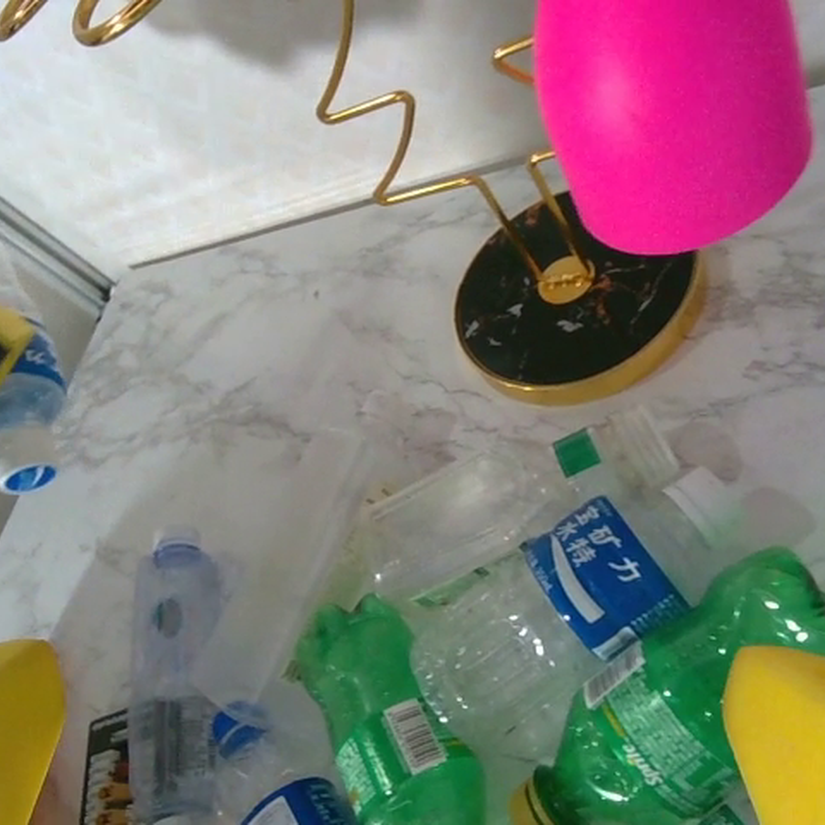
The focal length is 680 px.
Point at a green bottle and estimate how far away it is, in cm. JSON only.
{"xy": [643, 751], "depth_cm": 24.7}
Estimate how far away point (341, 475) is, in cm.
39.7
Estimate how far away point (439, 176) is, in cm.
56.2
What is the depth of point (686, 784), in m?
0.24
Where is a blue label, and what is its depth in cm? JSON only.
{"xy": [605, 585], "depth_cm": 27.9}
